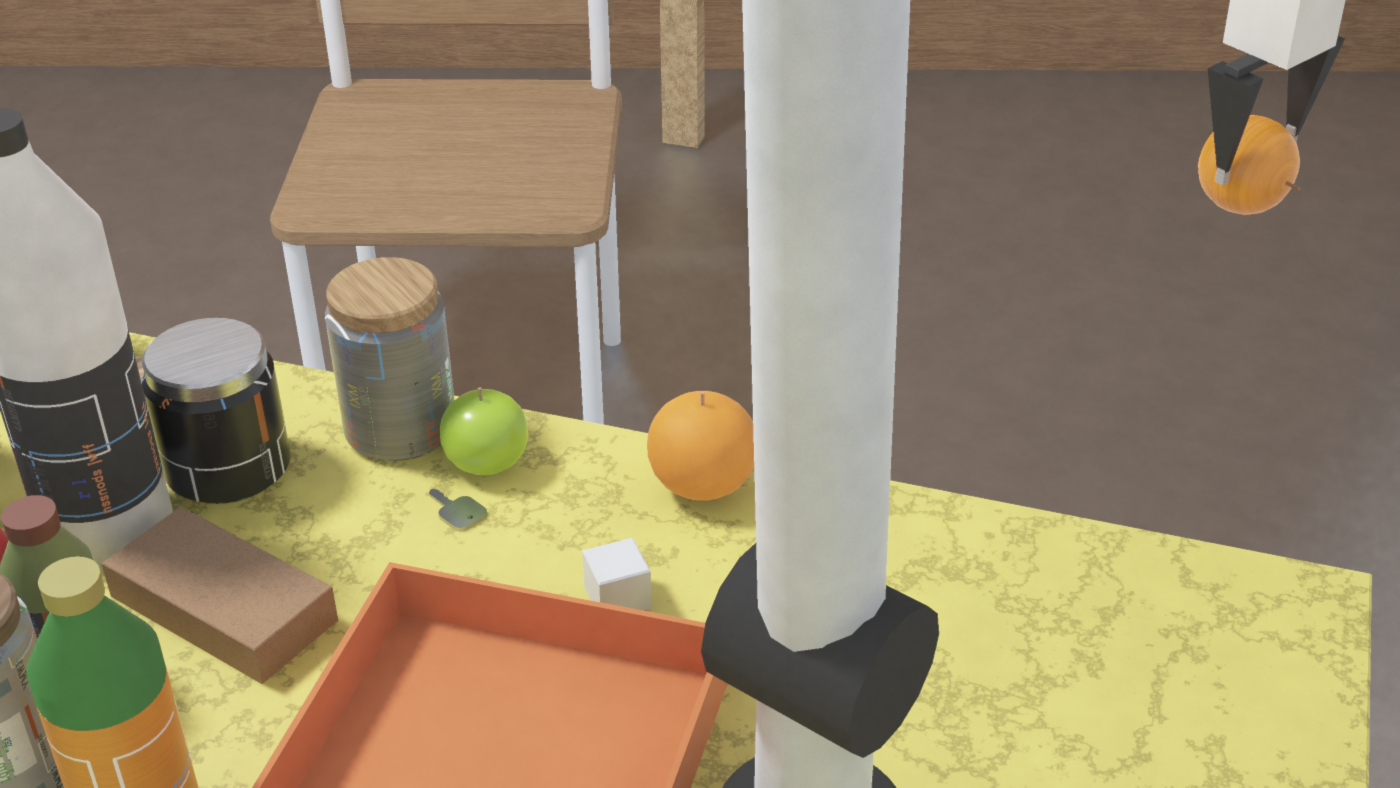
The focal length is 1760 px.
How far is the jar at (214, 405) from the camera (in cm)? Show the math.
Actual span ≈ 12.8 cm
Edge pixels: (194, 320), (238, 500)
Span in the image = √((238 − 194)² + (500 − 320)²) = 185 px
Depth = focal length × actual span ÷ span in the image = 1760 × 12.8 ÷ 185 = 121.8 cm
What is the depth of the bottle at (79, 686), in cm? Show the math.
Actual span ≈ 6.6 cm
Edge pixels: (34, 699), (164, 664)
Span in the image = √((164 − 34)² + (699 − 664)²) = 135 px
Depth = focal length × actual span ÷ span in the image = 1760 × 6.6 ÷ 135 = 86.0 cm
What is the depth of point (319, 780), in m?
1.021
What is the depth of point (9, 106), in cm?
348.8
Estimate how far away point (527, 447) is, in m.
1.270
